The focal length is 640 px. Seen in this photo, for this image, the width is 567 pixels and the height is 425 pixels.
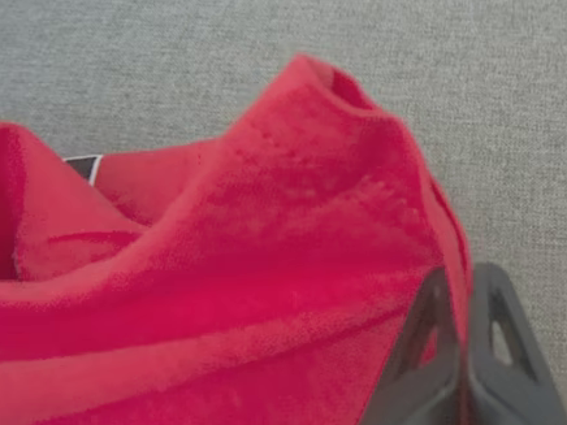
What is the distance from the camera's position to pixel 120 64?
0.242 m

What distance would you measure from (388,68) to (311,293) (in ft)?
0.284

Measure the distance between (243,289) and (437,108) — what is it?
8.2 cm

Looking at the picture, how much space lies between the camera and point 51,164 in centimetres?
19.7

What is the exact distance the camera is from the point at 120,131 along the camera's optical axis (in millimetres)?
223

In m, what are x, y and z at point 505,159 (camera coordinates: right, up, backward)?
(0.063, 0.017, -0.180)

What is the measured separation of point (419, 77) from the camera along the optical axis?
0.205 meters

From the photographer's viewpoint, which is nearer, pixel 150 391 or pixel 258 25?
pixel 150 391

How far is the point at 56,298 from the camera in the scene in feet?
0.557

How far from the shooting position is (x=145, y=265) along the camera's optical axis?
16.2 centimetres

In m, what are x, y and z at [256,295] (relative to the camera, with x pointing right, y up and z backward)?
(-0.006, -0.021, -0.165)

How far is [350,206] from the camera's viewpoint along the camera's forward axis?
152mm

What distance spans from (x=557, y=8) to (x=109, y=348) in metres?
0.173

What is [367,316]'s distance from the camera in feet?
0.518

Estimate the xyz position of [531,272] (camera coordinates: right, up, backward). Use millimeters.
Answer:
(64, -15, -160)

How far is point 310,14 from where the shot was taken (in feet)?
0.770

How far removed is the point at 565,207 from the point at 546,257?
17mm

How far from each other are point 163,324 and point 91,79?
0.345 ft
